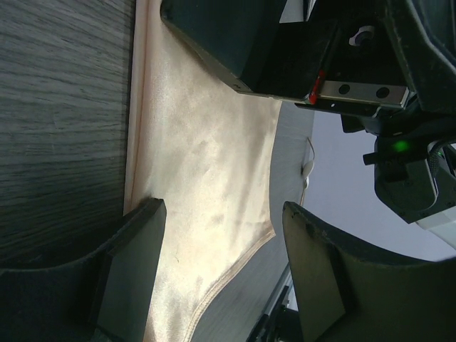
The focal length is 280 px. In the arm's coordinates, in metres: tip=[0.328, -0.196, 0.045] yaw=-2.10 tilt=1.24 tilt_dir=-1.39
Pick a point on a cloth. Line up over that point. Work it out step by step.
Cloth: at (201, 137)
Going straight down, the gripper lands at: (166, 198)
Gap right in the image ≈ 0.041 m
Gap up in the image ≈ 0.032 m
Image right, in the arm's axes = (cos(yaw), sin(yaw)) = (cos(-2.10), sin(-2.10)) = (-0.505, -0.863)
Image up, in the arm's axes = (-sin(yaw), cos(yaw)) = (0.863, -0.505)
Move = gap right × image right + gap up × image up = 0.041 × (-0.505, -0.863) + 0.032 × (0.863, -0.505) = (0.007, -0.052) m
Target = tip + move = (0.328, -0.196) + (0.007, -0.052) = (0.335, -0.248) m
Distance to move = √(0.007² + (-0.052)²) = 0.052 m
Lined up before the move (within 0.02 m)? 0.052 ≥ 0.02, so no
